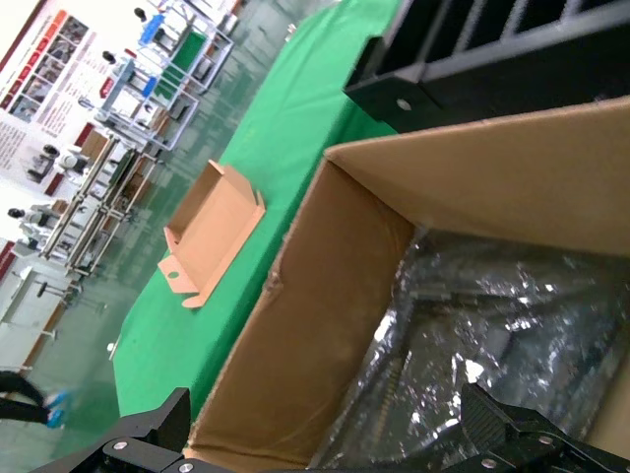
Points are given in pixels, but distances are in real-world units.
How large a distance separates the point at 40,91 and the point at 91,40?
131.6 cm

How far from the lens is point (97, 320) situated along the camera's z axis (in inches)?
197.78

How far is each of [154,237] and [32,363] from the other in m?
4.70

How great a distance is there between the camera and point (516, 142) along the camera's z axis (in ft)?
0.64

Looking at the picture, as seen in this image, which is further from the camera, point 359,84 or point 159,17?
point 159,17

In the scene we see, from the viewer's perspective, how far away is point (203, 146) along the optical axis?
5.23 meters

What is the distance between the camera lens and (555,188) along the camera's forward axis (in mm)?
215

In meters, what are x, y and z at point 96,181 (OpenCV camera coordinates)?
(-3.648, -0.897, 6.493)

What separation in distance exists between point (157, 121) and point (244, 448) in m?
7.51

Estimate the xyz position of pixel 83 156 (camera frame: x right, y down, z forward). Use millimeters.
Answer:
(-3880, -1330, 6481)

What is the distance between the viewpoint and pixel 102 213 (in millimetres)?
6432

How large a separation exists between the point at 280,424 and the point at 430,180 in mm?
219

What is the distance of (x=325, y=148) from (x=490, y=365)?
0.54 metres

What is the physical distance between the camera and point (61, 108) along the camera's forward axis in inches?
283.15

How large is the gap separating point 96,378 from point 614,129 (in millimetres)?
4551

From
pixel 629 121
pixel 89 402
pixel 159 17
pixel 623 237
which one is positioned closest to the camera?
pixel 629 121

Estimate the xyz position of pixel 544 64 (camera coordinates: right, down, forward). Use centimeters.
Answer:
(12.7, -9.3, 20.8)

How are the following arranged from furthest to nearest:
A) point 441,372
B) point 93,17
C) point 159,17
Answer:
point 93,17
point 159,17
point 441,372

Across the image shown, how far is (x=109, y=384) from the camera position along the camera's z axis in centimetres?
343.7

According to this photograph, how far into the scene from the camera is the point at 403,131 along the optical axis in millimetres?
341

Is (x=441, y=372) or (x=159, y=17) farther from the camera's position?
(x=159, y=17)

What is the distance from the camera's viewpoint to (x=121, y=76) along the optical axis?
6175mm
